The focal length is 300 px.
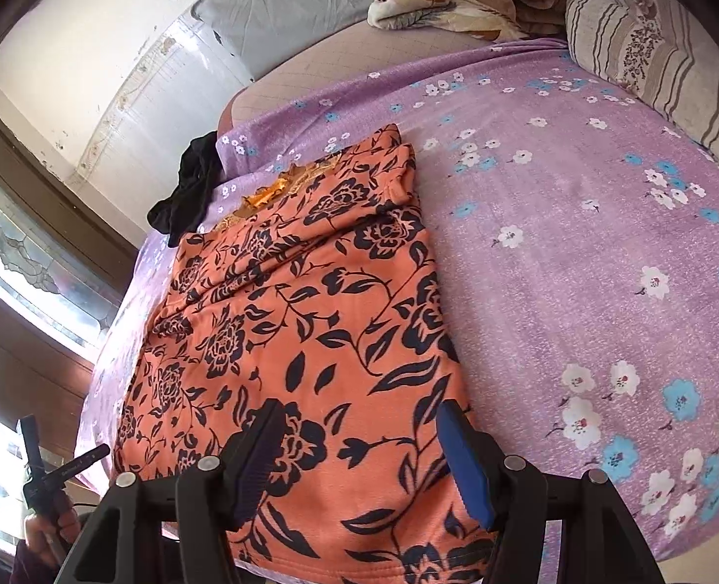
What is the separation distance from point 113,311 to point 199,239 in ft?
3.170

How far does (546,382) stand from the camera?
136 mm

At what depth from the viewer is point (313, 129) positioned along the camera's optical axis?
0.585 m

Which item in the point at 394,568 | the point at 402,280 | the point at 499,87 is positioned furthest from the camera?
the point at 499,87

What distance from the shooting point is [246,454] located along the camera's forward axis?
7.4 centimetres

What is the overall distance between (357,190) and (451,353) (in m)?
0.222

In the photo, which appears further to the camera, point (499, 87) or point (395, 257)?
point (499, 87)

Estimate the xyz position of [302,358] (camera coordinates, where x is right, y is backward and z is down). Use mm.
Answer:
(-45, -228, 51)

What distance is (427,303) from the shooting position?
0.619 feet

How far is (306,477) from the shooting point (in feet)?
0.533

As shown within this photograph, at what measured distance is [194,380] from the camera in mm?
268

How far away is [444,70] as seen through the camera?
0.446 metres

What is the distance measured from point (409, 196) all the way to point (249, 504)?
25.9cm

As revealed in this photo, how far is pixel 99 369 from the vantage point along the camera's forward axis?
57.2 cm

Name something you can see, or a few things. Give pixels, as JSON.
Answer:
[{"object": "striped pillow", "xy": [657, 58]}, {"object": "patterned blanket", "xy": [455, 5]}]

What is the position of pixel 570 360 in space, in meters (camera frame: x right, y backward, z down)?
(0.117, -0.134, 0.034)

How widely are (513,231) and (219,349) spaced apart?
0.295m

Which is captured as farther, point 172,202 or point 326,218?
point 172,202
